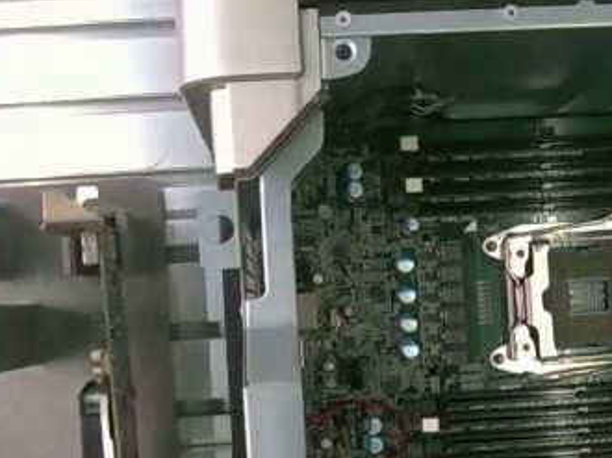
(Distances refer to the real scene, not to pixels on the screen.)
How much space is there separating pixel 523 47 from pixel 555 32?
0.015m

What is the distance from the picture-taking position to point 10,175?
0.381 metres

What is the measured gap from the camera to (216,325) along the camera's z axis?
377 mm

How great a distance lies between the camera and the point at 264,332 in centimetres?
22.2

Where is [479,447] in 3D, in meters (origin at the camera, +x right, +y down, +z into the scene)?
(0.086, 0.108, 0.354)

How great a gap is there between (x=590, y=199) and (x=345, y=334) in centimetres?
14.0

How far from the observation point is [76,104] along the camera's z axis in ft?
1.274

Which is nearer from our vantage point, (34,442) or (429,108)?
(429,108)

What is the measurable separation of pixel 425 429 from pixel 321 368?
57mm

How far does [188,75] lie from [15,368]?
0.183 meters

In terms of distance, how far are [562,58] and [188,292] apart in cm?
21.3

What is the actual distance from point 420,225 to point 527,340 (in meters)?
0.077

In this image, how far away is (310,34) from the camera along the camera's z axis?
22.1 cm

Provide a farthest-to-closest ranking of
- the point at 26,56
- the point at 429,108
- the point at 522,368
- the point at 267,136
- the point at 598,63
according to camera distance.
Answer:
the point at 26,56
the point at 522,368
the point at 429,108
the point at 598,63
the point at 267,136

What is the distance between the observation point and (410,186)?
0.349 metres

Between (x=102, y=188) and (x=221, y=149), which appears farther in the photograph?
(x=102, y=188)

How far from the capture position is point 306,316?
33.0 cm

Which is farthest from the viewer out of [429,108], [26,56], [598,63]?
[26,56]

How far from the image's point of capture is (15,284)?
0.368 m

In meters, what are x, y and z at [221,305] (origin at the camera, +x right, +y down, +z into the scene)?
(-0.044, 0.040, 0.378)

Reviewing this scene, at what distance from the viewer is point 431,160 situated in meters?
0.363

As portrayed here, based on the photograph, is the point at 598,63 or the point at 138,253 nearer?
the point at 598,63

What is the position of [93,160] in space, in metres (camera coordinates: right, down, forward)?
(-0.110, -0.035, 0.383)
